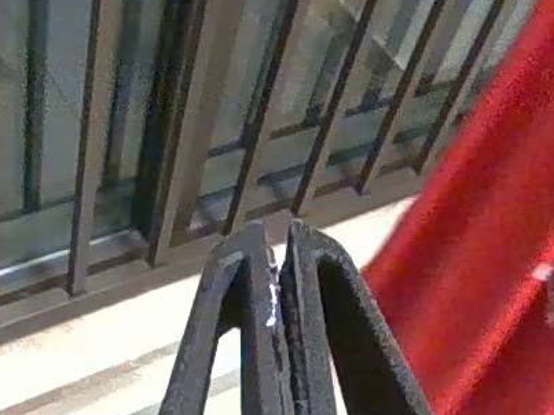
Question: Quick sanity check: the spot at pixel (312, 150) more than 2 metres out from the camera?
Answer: no

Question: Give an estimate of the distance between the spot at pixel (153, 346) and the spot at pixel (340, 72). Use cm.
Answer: That's roughly 44.0 centimetres.

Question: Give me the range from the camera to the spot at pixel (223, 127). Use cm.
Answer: That's 113.7 centimetres.

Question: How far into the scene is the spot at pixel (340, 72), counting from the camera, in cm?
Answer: It's roughly 118.5 centimetres from the lens.

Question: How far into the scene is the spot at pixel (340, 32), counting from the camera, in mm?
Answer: 1146 millimetres from the camera.

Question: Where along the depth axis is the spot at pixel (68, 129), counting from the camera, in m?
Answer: Maybe 0.999 metres.

